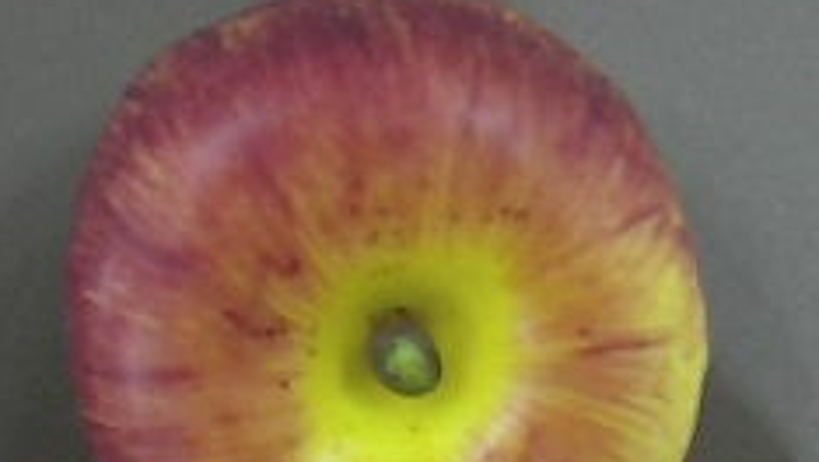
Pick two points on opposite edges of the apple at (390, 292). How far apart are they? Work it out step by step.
True size ≈ 6.2 cm
Endpoints: (72, 339), (689, 250)
Size in the image = √((689 - 72)² + (339 - 250)²) = 623 px
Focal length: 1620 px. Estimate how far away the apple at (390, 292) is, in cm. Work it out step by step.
Distance = focal length · true size / size in the image = 1620 · 6.2 / 623 = 16.1 cm
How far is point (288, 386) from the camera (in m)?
0.159
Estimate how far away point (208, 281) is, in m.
0.157
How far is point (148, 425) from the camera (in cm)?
16.0
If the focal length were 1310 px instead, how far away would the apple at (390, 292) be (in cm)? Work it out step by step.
Distance = focal length · true size / size in the image = 1310 · 6.2 / 623 = 13.0 cm
